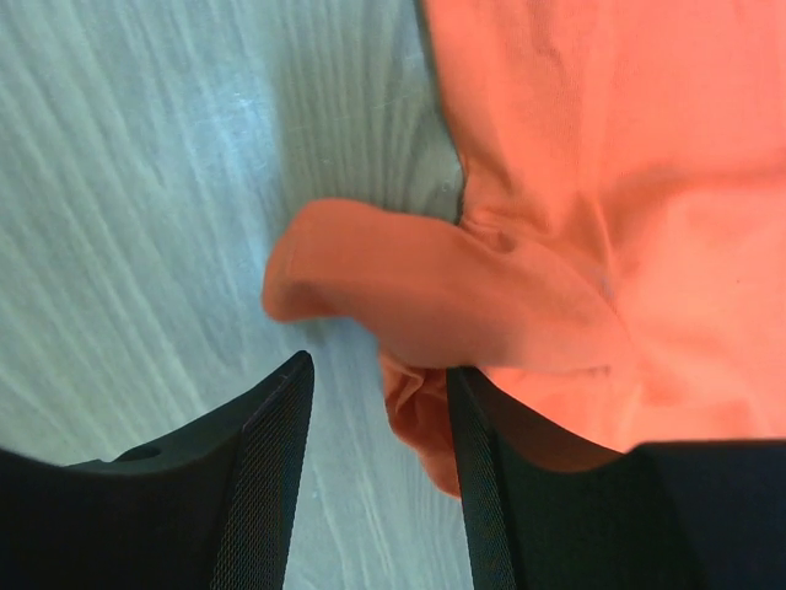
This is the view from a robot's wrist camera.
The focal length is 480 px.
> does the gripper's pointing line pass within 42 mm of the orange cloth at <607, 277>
nope
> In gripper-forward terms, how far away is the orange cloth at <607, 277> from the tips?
Around 15 mm forward.
